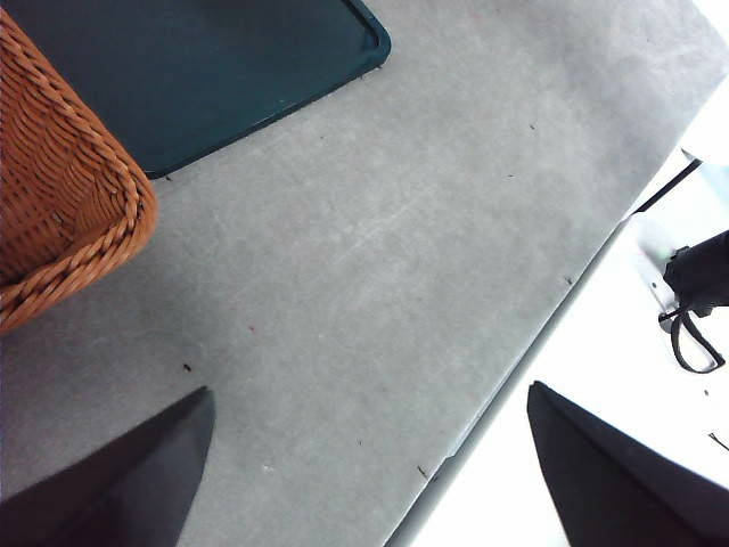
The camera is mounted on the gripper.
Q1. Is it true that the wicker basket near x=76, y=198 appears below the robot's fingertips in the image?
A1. no

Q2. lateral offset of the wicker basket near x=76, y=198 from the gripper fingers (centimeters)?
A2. 15.8 centimeters left

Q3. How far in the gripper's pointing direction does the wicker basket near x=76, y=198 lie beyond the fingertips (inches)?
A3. around 6.6 inches

